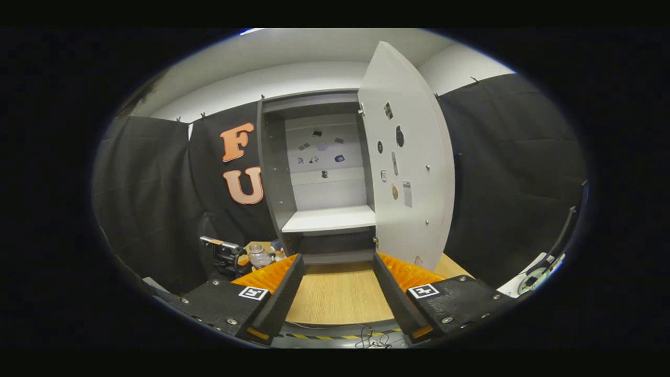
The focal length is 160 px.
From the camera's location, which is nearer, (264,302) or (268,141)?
(264,302)

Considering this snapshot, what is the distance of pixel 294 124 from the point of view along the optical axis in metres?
0.753

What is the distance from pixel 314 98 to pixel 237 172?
77.3 centimetres

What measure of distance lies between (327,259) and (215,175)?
97.5 cm

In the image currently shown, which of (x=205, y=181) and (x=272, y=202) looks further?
(x=205, y=181)

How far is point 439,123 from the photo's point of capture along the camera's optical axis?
0.143m

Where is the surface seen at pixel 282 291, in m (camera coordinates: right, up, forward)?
(-0.035, -0.067, 0.082)

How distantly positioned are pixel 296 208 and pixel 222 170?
2.115 feet

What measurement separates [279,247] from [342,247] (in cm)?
31.5

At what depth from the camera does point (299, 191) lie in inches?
33.85

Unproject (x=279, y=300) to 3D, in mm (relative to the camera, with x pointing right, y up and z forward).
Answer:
(-35, -70, 73)

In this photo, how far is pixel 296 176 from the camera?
83.6cm

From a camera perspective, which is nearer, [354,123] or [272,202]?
[272,202]

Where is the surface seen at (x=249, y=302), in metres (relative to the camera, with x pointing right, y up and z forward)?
(-0.046, -0.062, 0.056)

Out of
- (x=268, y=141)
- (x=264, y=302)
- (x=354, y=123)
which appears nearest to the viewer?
(x=264, y=302)

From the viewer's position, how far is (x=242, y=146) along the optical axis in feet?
2.893

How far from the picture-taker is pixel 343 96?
0.486m

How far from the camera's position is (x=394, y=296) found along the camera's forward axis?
0.078 m

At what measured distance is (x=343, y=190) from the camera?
87.9 centimetres

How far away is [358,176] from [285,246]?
0.559 meters

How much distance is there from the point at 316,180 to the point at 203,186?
0.852m

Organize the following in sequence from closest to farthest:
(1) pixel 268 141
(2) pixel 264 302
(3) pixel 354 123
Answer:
(2) pixel 264 302, (1) pixel 268 141, (3) pixel 354 123

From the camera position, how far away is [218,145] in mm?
792
